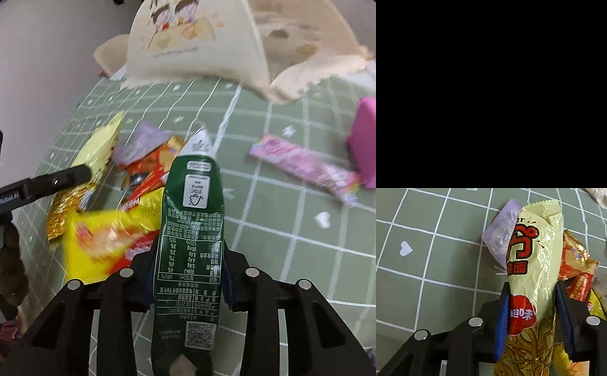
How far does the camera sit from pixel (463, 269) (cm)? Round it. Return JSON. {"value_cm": 17}
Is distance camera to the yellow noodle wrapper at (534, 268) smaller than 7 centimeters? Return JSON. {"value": false}
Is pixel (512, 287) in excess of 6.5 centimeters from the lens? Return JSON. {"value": true}
